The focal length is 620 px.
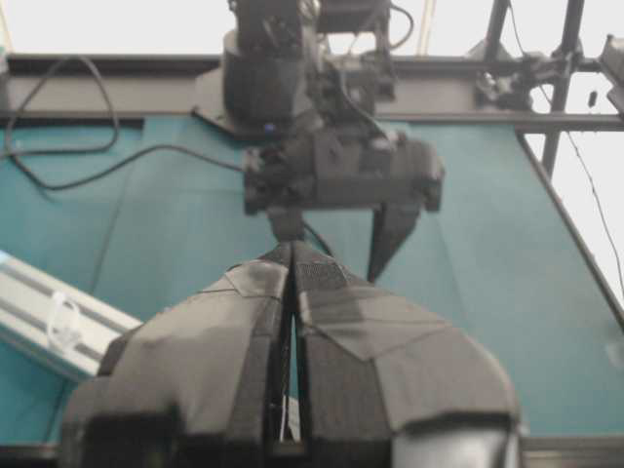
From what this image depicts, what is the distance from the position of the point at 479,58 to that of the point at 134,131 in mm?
496

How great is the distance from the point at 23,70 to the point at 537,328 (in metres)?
0.740

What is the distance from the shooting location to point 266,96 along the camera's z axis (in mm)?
732

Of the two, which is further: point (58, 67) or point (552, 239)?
point (58, 67)

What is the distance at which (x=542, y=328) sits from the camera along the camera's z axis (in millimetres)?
539

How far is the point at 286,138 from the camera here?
736 millimetres

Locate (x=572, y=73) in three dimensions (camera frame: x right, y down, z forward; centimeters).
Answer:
(36.7, -21.0, 83.3)

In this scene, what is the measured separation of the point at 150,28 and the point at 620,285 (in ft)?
3.203

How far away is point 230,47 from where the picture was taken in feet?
2.374

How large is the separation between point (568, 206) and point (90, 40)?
964mm

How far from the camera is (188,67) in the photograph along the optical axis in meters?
0.874

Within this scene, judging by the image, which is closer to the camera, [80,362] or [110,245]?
[80,362]

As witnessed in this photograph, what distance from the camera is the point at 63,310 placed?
18.88 inches

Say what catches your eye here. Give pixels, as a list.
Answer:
- ring [63, 323]

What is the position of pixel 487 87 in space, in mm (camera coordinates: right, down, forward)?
(259, -196, 854)

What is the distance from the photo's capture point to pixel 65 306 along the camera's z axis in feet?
1.581

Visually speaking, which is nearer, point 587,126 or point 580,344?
point 580,344

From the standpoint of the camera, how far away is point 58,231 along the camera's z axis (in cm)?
61.6
